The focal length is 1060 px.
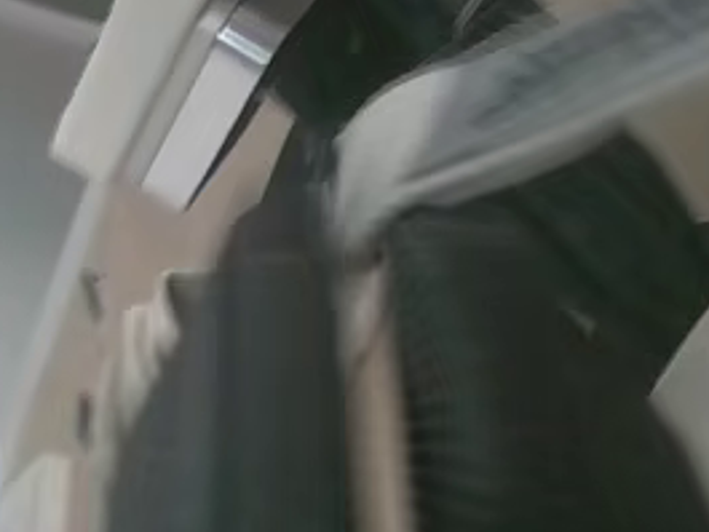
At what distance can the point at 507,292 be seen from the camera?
0.074 metres

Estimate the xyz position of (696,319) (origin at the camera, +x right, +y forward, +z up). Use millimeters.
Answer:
(69, 222, -10)

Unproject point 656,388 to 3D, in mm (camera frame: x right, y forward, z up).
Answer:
(61, 222, -24)

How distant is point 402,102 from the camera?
0.291ft

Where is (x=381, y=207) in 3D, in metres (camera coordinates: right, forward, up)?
(0.002, 0.087, 0.005)

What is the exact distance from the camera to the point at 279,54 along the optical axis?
192mm

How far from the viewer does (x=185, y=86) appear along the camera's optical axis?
0.190 metres

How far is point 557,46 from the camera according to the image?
8.4 centimetres

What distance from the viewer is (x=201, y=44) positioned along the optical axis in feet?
0.611

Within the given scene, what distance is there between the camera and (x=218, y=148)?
0.197m

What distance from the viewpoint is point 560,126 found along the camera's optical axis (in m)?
0.084

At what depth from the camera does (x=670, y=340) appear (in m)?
0.223
